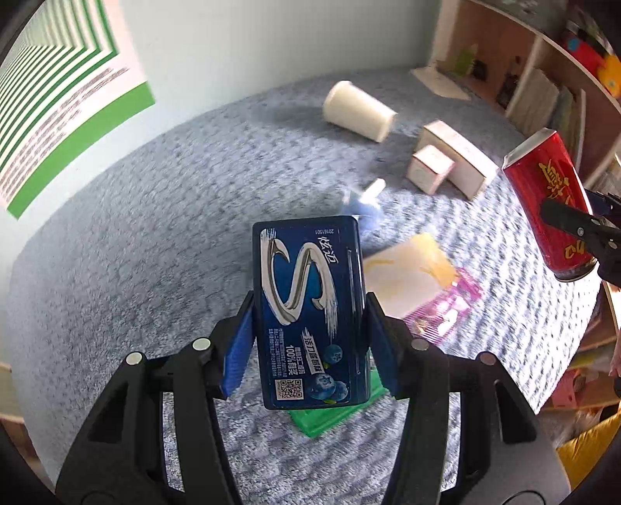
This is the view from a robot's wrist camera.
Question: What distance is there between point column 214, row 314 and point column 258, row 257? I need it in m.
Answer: approx. 0.146m

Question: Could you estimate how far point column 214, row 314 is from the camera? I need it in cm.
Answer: approx. 21.6cm

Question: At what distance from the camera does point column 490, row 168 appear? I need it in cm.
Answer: approx. 23.4cm

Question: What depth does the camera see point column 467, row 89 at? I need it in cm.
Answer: approx. 42.9cm

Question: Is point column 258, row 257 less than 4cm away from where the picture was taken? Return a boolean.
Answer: false

